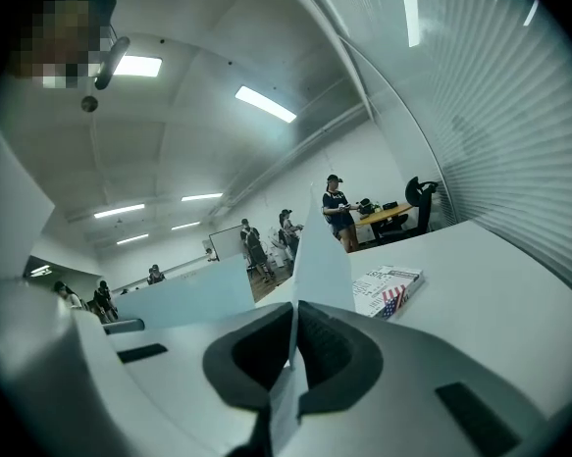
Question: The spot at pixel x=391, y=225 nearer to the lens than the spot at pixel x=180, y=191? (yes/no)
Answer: yes

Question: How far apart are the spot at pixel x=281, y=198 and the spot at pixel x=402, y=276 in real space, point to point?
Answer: It's about 4.32 m.

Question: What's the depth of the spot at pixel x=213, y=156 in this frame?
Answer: Looks like 3.58 m.

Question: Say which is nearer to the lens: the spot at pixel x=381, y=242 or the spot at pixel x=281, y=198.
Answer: Pretty sure it's the spot at pixel x=381, y=242.

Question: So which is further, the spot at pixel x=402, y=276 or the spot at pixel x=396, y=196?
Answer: It would be the spot at pixel x=396, y=196.

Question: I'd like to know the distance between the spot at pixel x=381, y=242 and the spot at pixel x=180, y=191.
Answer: I get 5.68 m.

